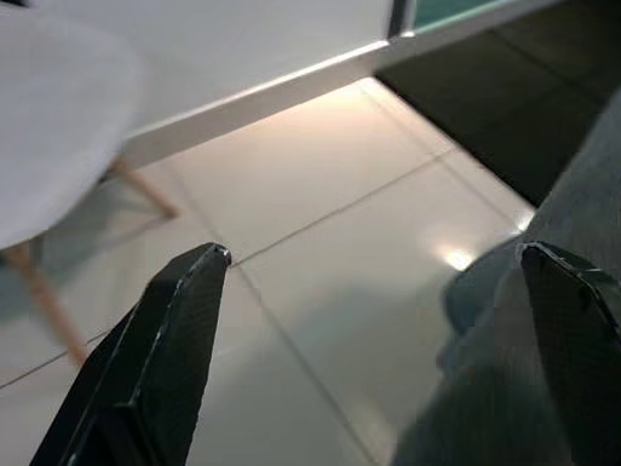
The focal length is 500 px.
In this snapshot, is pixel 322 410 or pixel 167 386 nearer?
pixel 167 386

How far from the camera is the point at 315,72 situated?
3.970ft

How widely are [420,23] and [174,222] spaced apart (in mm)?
860

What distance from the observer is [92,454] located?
0.067 meters

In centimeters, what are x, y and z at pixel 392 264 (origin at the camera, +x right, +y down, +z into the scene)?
(16.4, 6.1, 98.0)

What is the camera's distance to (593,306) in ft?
0.266

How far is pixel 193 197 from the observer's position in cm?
105.4

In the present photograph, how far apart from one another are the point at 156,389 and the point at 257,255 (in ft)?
2.982

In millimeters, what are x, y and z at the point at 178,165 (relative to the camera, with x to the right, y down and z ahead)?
(-288, -150, 1107)

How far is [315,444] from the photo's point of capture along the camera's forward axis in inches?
31.95

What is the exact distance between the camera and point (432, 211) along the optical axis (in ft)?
3.480

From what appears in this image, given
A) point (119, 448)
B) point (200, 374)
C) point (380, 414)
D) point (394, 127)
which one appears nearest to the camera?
point (119, 448)

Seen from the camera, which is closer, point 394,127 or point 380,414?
point 380,414

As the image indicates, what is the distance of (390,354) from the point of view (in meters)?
0.885

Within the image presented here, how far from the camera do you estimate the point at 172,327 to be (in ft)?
0.268

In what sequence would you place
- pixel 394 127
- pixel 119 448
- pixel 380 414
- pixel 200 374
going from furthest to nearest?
pixel 394 127, pixel 380 414, pixel 200 374, pixel 119 448

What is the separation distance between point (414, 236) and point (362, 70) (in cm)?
53.3

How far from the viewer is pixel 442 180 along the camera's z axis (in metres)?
1.116

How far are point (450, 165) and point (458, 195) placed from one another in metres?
0.095

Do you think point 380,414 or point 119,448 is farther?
point 380,414

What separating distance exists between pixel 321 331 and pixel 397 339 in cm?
13.8

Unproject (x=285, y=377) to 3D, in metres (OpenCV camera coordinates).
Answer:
(-0.042, 0.244, 0.862)
